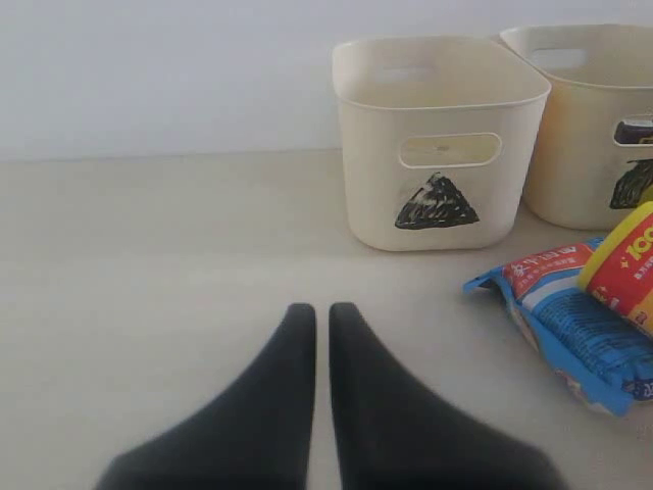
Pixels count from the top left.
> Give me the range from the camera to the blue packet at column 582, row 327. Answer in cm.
30.8
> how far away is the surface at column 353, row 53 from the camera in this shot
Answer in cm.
57.4
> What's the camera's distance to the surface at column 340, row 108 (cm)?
41.3
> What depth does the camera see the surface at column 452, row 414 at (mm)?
66
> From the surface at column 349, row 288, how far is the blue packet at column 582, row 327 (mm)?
179
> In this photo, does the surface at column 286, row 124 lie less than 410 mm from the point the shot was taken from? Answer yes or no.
No
